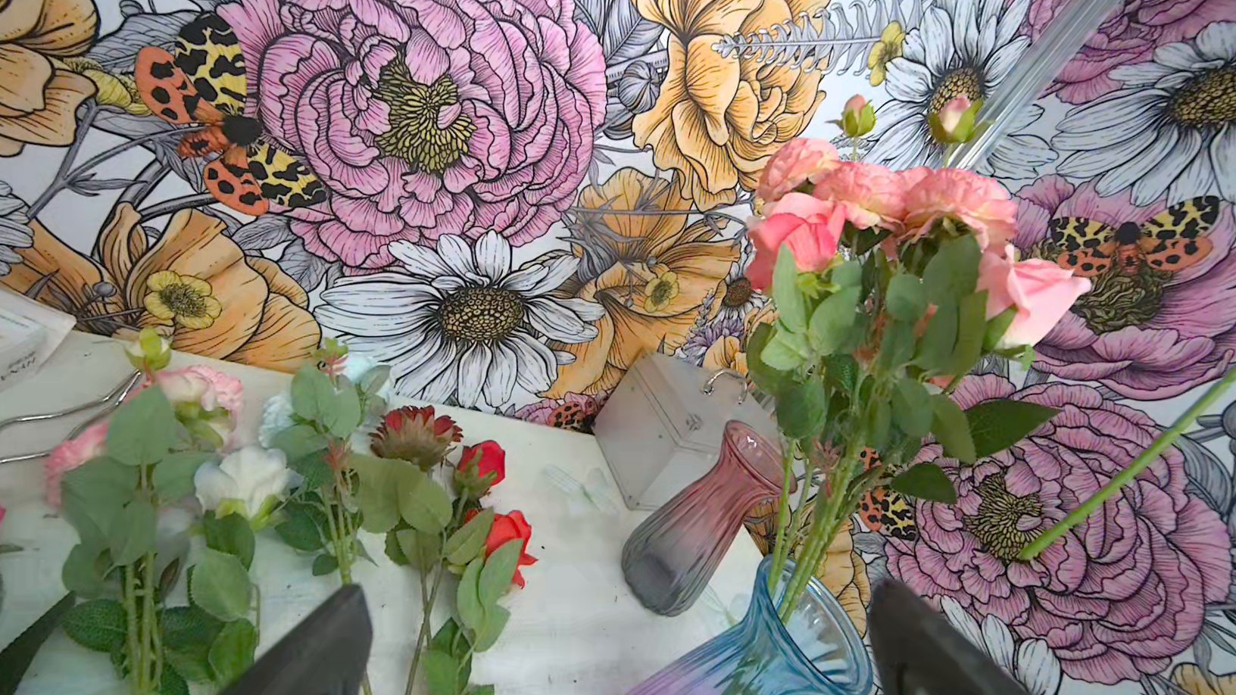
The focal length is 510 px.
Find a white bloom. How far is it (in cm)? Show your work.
Location: (1220, 118)
Edges: (1201, 31), (1227, 199)
Span in the image = √((1227 − 1201)² + (199 − 31)²) = 170 px
Physical span ≈ 21.1 cm
Distance from the camera = focal length × physical span ÷ span in the image = 510 × 21.1 ÷ 170 = 63.3 cm
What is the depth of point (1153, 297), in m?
0.611
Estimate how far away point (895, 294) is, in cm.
36.3
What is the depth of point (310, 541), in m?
0.417
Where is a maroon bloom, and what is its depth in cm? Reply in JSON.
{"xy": [1159, 329], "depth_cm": 60.0}
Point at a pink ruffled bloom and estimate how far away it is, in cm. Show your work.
Location: (1114, 594)
Edges: (1014, 633), (1135, 410)
Span in the image = √((1135 − 1014)² + (633 − 410)²) = 254 px
Physical span ≈ 29.2 cm
Distance from the camera = focal length × physical span ÷ span in the image = 510 × 29.2 ÷ 254 = 58.6 cm
